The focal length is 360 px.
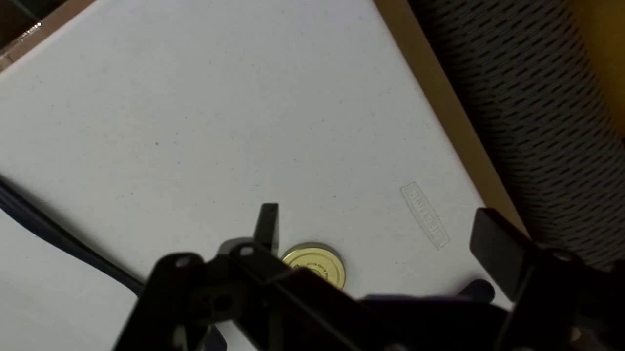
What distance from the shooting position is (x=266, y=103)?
0.295 m

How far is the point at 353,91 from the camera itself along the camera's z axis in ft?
0.983

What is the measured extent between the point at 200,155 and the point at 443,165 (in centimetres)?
21.5

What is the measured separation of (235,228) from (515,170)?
32.8cm

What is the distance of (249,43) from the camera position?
28.1 cm

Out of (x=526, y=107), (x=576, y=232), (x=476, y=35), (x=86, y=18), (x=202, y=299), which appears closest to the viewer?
(x=202, y=299)

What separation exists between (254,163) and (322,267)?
11.6 centimetres

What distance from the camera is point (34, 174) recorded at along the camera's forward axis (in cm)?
28.9

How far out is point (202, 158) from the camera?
0.301 metres

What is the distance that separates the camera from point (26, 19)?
30.8 cm

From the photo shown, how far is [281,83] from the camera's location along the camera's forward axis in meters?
0.292

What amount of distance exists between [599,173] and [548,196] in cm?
5.8

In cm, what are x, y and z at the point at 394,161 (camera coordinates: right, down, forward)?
(7.3, -1.4, 31.9)

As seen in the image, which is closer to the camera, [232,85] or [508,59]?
[232,85]

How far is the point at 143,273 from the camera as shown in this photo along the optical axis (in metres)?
0.324

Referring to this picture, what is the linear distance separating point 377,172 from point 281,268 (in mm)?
228

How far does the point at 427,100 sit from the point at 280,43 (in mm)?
134

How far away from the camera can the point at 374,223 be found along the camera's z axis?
1.096 ft

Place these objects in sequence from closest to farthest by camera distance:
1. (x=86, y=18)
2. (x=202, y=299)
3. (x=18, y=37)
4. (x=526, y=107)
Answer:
(x=202, y=299)
(x=86, y=18)
(x=18, y=37)
(x=526, y=107)

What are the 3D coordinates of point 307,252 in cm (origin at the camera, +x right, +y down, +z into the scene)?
(-0.5, 6.9, 32.8)

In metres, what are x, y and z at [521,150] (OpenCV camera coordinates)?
(0.237, -0.030, 0.407)

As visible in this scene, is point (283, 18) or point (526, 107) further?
point (526, 107)

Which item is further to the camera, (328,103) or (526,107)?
(526,107)
